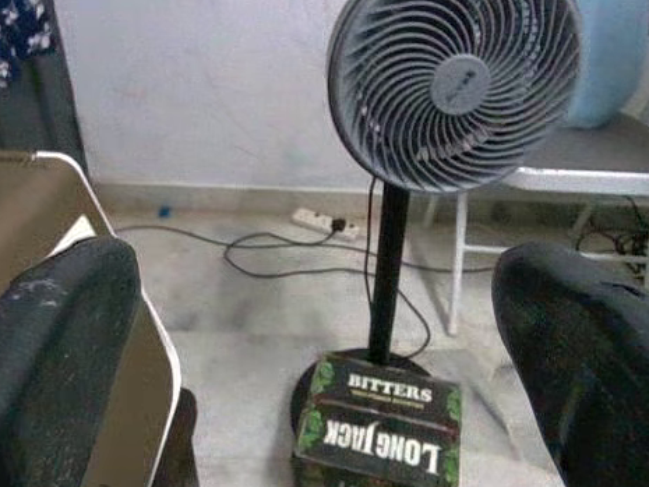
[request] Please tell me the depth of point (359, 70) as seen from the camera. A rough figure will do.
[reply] About 57 centimetres from the camera.
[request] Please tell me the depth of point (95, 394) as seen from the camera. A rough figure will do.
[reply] About 8 centimetres from the camera.
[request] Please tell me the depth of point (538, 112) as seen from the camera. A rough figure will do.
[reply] About 62 centimetres from the camera.
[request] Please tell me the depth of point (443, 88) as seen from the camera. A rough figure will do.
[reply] About 59 centimetres from the camera.
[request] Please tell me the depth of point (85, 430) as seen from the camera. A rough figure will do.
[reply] About 8 centimetres from the camera.
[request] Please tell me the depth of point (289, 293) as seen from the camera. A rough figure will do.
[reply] About 126 centimetres from the camera.
